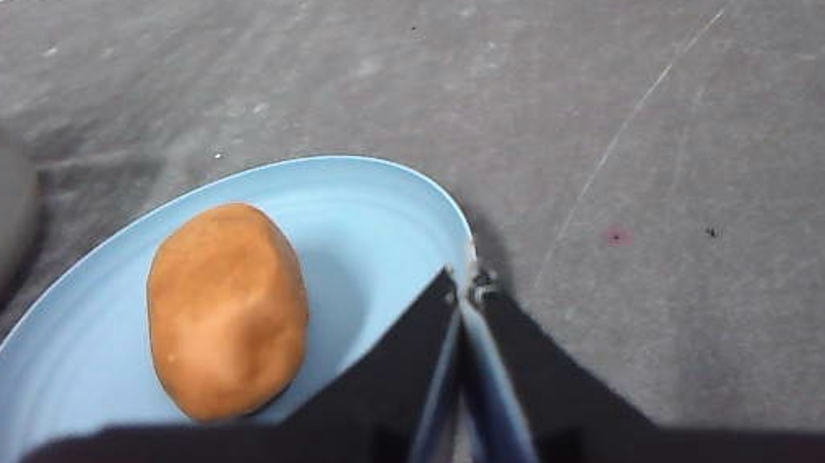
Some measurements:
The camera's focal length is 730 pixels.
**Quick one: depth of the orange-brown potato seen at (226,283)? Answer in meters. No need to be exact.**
~0.25 meters.

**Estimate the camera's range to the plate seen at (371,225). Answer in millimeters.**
~339 millimeters.

